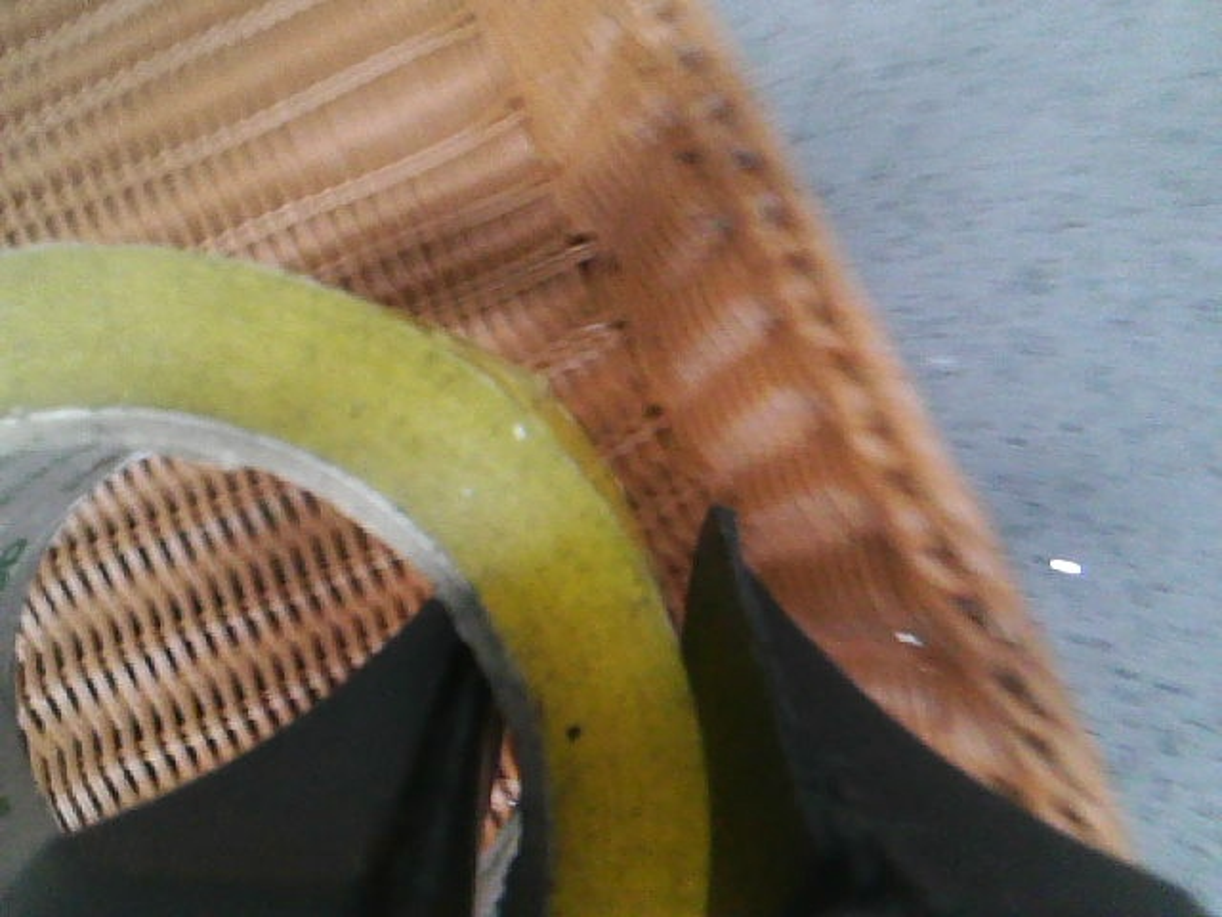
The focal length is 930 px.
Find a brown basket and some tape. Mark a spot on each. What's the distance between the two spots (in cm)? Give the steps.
Brown basket: at (554, 180), depth: about 22.8 cm
Tape: at (134, 348), depth: about 8.7 cm
Offset across the image: about 5.9 cm
Depth offset = 22.8 - 8.7 = 14.1 cm
Straight-line distance = sqrt(offset across the image^2 + depth offset^2) = sqrt(5.9^2 + 14.1^2) = 15.3 cm
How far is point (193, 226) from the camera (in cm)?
23.3
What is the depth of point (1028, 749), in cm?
15.7
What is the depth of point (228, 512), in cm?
22.4
